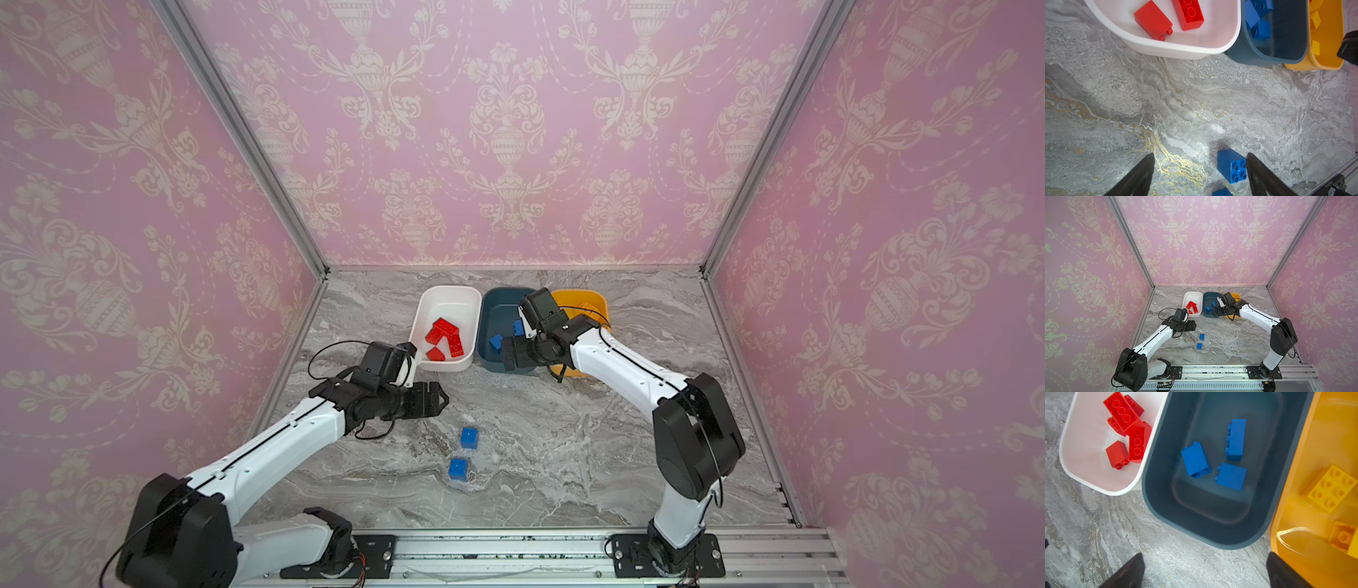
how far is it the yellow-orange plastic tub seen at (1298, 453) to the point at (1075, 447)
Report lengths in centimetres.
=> 33.4 centimeters.
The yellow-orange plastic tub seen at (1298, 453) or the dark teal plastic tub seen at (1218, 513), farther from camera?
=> The dark teal plastic tub.
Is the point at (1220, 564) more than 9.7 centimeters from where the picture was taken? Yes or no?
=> Yes.
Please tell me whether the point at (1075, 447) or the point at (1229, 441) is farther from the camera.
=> The point at (1075, 447).
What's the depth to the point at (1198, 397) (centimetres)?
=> 21.9 centimeters.
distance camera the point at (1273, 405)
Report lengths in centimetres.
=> 19.4 centimeters.
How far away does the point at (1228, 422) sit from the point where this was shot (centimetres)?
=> 21.1 centimeters.
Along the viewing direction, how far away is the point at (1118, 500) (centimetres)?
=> 26.1 centimeters.
